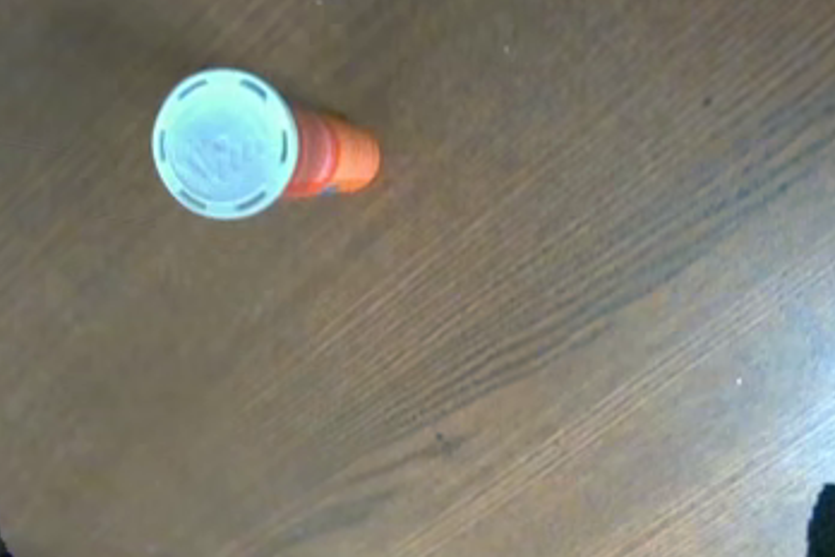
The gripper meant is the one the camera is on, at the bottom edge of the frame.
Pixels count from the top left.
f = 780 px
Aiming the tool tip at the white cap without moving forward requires 4 cm left and 2 cm up.
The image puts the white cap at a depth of 18 cm.
